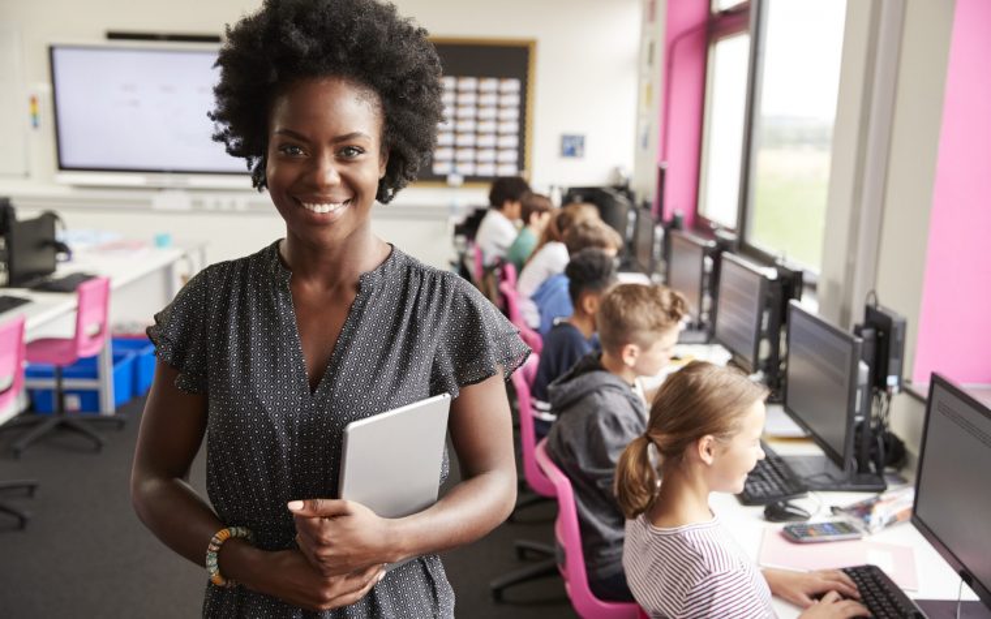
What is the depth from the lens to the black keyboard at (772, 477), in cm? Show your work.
Edge pixels: (769, 446), (742, 504)
Actual size parallel to the image plane ≈ 16.4 cm
Apparent size = √((769 - 742)² + (504 - 446)²) = 64 px
Focal length ≈ 930 px
Distance = focal length · actual size / apparent size = 930 · 16.4 / 64 = 238.3 cm
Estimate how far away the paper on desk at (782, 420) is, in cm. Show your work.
Edge pixels: (764, 433), (807, 433)
Actual size parallel to the image plane ≈ 13.4 cm
Apparent size = 807 - 764 = 43 px
Distance = focal length · actual size / apparent size = 930 · 13.4 / 43 = 289.8 cm
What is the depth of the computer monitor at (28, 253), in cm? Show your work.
Edge pixels: (54, 213), (8, 286)
Actual size parallel to the image plane ≈ 41.2 cm
Apparent size = √((54 - 8)² + (286 - 213)²) = 86 px
Distance = focal length · actual size / apparent size = 930 · 41.2 / 86 = 445.5 cm
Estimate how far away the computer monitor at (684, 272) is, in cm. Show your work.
Edge pixels: (694, 233), (692, 325)
Actual size parallel to the image plane ≈ 39.9 cm
Apparent size = √((694 - 692)² + (325 - 233)²) = 92 px
Distance = focal length · actual size / apparent size = 930 · 39.9 / 92 = 403.3 cm
